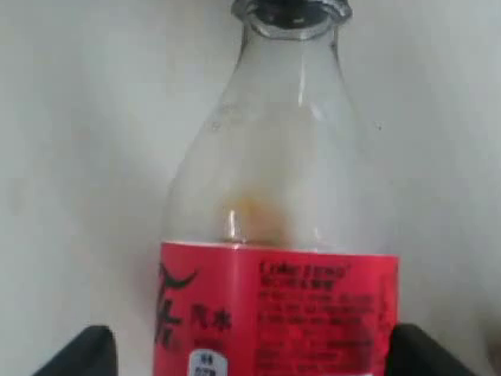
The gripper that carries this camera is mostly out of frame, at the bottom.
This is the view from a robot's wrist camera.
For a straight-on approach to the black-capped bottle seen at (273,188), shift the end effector 4 mm to the right and 29 mm up.
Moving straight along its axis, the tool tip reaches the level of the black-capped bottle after 29 mm.
